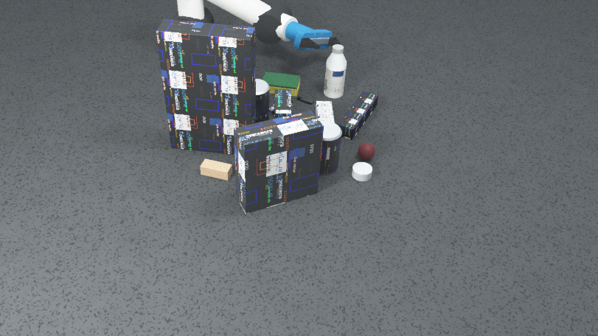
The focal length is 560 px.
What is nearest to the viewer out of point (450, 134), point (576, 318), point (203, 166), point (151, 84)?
point (576, 318)

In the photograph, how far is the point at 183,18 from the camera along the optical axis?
5.281ft

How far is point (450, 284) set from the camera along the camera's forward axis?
109.9 cm

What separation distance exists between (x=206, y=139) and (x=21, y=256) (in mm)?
479

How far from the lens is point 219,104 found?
1.279 metres

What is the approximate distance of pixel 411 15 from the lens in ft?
6.641

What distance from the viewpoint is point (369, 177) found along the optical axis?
1.323m

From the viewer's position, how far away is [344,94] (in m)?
1.603

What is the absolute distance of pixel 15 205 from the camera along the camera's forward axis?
3.959ft

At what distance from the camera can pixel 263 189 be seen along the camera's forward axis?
3.924 feet

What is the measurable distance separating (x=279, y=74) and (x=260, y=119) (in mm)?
230

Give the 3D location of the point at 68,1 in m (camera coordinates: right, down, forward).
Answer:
(-0.813, -0.588, 1.975)

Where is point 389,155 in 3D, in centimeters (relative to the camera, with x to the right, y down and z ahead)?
(22.8, -3.1, 139.9)

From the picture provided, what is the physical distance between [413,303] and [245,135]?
0.462 m

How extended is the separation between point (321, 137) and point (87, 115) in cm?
67.7

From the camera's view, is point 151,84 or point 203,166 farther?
point 151,84

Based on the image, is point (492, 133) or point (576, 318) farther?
point (492, 133)

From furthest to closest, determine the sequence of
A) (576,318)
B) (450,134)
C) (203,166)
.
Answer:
(450,134) → (203,166) → (576,318)

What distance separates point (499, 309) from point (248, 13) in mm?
1071

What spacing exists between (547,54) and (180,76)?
1.252 m

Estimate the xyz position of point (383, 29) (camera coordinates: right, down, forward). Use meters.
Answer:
(0.292, -0.477, 1.925)

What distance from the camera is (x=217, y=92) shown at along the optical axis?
1259mm

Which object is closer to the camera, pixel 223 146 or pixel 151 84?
pixel 223 146
